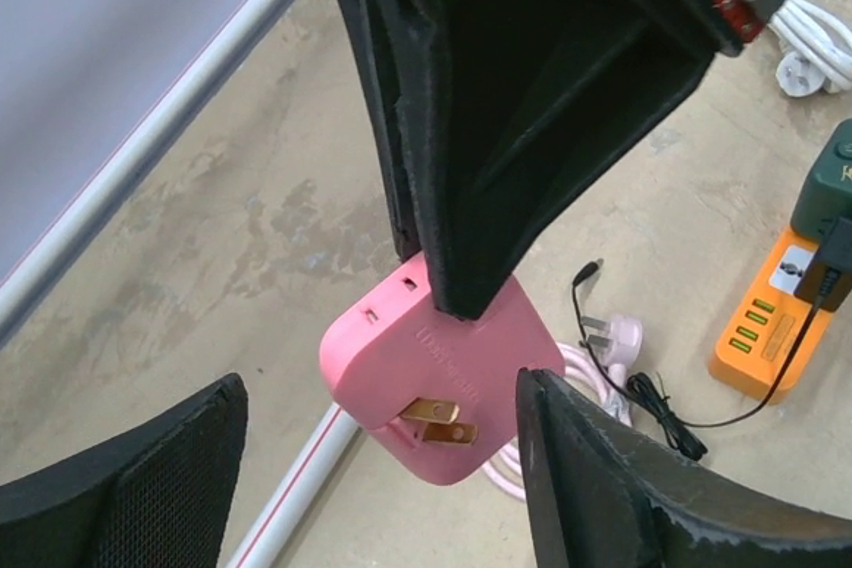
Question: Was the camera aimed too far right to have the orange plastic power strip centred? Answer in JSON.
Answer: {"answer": "no"}

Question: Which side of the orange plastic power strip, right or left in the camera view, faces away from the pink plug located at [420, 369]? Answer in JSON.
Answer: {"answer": "right"}

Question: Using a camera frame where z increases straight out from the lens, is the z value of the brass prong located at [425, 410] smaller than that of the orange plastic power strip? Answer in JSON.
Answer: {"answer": "yes"}

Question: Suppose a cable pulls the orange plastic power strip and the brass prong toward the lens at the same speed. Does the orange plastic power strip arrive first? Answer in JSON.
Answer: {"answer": "no"}

